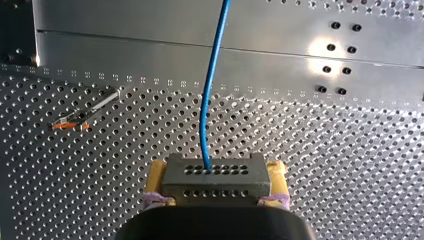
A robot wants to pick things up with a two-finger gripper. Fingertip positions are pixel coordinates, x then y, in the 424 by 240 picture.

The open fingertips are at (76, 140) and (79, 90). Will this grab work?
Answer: Yes

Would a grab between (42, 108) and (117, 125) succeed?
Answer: Yes

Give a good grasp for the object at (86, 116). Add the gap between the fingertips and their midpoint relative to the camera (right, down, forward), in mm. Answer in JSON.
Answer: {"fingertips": [[78, 130], [81, 101]], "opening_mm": 33, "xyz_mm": [-143, -13, 325]}

